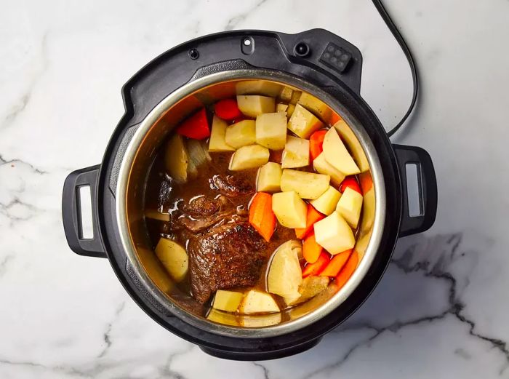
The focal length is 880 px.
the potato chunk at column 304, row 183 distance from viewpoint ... 0.85 m
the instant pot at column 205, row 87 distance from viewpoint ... 0.79 m
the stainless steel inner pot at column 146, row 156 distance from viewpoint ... 0.84 m
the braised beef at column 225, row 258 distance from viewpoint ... 0.86 m
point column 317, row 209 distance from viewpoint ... 0.85 m
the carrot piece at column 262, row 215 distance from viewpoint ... 0.86 m
